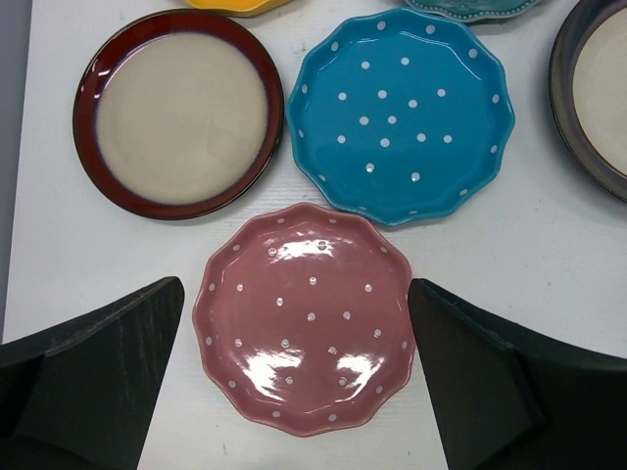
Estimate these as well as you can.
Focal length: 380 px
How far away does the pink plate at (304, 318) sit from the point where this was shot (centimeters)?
The pink plate at (304, 318) sits about 34.6 cm away.

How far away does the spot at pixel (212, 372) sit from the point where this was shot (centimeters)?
The spot at pixel (212, 372) sits about 33.0 cm away.

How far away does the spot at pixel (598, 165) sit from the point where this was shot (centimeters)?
The spot at pixel (598, 165) sits about 31.2 cm away.

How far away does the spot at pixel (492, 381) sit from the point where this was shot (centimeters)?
The spot at pixel (492, 381) sits about 8.3 cm away.

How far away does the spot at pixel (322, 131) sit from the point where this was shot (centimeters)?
The spot at pixel (322, 131) sits about 35.3 cm away.

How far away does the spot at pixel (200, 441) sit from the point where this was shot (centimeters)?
The spot at pixel (200, 441) sits about 34.9 cm away.

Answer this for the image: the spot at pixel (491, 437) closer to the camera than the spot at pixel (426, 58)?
Yes.

